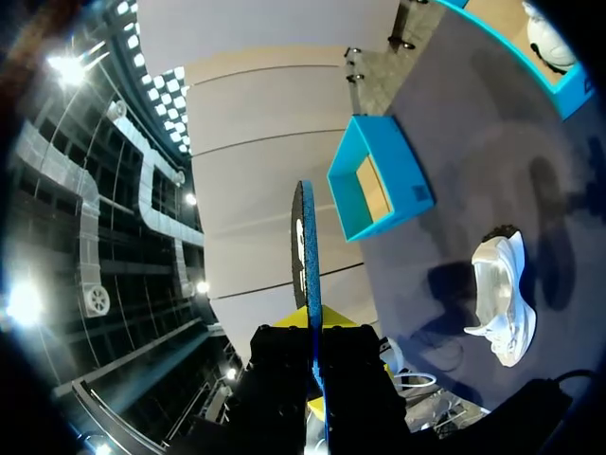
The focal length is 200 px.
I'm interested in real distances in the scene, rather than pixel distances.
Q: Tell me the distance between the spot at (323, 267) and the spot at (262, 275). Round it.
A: Straight-line distance, the spot at (323, 267) to the spot at (262, 275): 54 cm.
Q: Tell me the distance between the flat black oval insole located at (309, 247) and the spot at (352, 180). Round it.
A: Straight-line distance, the flat black oval insole located at (309, 247) to the spot at (352, 180): 78 cm.
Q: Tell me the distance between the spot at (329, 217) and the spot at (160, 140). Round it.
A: Straight-line distance, the spot at (329, 217) to the spot at (160, 140): 535 cm.
